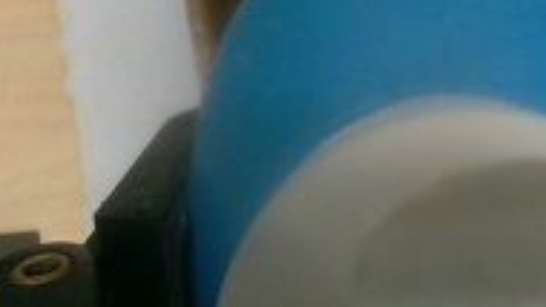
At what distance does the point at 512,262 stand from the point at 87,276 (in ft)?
0.149

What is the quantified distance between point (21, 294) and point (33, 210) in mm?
370

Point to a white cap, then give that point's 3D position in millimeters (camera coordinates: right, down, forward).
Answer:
[478,291], at (17, 11, 51)

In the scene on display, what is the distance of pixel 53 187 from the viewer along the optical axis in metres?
0.410

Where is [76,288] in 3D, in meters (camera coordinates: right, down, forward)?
(-0.021, 0.014, 0.070)

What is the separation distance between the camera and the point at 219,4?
0.202 metres

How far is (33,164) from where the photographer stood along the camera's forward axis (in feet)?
1.346

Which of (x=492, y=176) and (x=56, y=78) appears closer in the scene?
(x=492, y=176)

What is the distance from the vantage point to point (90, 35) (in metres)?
0.370

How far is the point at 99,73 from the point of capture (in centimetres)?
37.3

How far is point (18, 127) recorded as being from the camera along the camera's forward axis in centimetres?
40.8

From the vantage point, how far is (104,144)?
1.246 ft

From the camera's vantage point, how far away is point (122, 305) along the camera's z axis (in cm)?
7.7

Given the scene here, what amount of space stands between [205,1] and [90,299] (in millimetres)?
134

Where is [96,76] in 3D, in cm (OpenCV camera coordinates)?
(-10.2, -4.6, 37.3)

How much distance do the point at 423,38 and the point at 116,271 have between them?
45 millimetres
